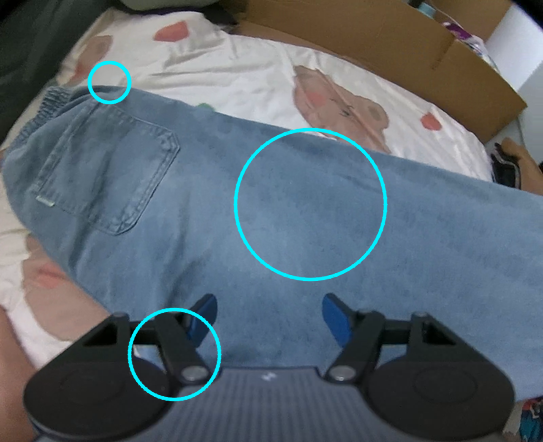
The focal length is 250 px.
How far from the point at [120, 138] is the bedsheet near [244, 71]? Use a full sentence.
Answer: The distance from the bedsheet near [244, 71] to the point at [120, 138] is 25 cm.
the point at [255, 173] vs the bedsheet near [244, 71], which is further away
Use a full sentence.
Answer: Of the pair the point at [255, 173] and the bedsheet near [244, 71], the one farther out is the bedsheet near [244, 71].
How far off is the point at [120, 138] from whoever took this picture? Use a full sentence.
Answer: From the viewpoint of this photo, the point at [120, 138] is 27 cm away.
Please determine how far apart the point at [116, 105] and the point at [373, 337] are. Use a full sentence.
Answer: The vector from the point at [116, 105] to the point at [373, 337] has a length of 39 cm.
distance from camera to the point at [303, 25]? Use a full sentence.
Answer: The point at [303, 25] sits 47 cm from the camera.
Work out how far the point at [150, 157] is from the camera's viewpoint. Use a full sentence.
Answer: The depth of the point at [150, 157] is 28 cm.
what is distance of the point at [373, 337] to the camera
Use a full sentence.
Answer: The photo places the point at [373, 337] at a depth of 7 cm.
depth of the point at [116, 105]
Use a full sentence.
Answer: The distance between the lens and the point at [116, 105] is 27 cm.
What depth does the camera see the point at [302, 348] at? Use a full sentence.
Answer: From the lens, the point at [302, 348] is about 24 cm away.
